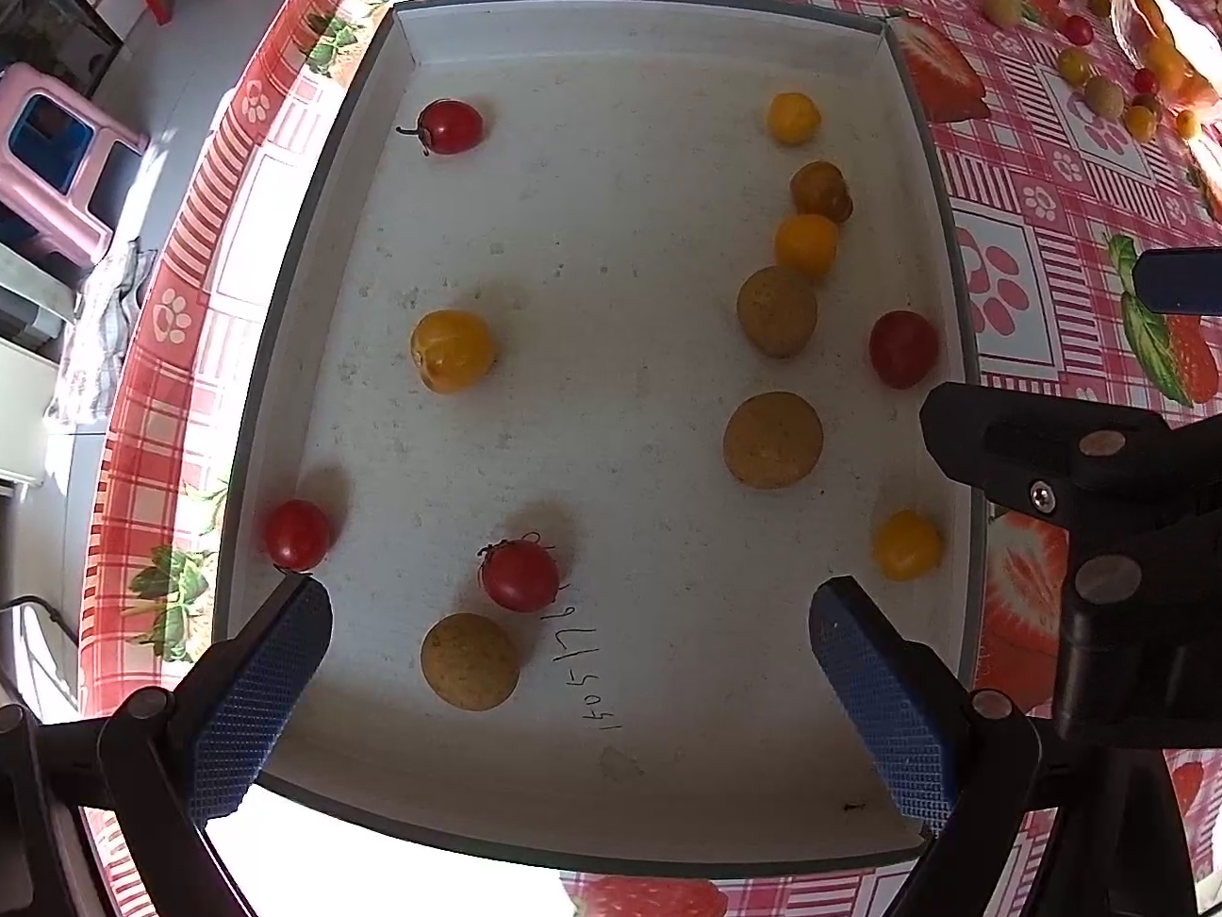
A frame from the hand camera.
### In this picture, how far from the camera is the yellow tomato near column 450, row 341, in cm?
16.1cm

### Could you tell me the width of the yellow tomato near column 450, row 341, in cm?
2.3cm

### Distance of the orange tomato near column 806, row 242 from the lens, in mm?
163mm

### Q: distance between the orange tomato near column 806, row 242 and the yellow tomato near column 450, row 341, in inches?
4.4in

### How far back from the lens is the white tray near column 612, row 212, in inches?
7.5in

